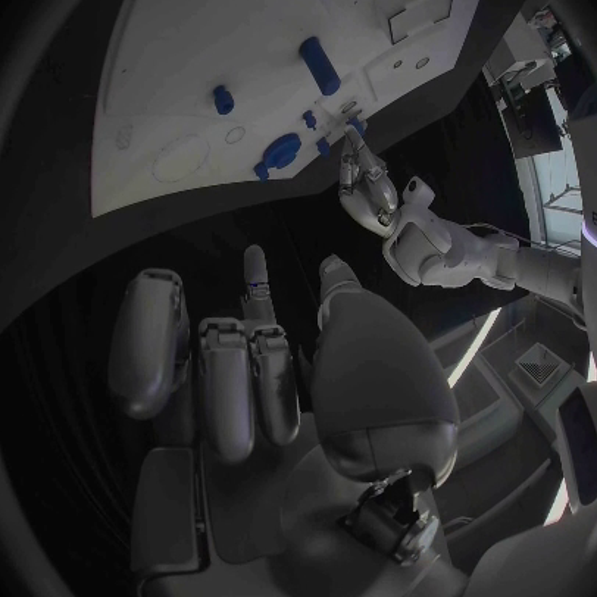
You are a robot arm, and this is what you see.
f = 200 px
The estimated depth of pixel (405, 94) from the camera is 26 centimeters.
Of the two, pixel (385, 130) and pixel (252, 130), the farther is pixel (385, 130).
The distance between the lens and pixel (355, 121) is 26 centimeters.
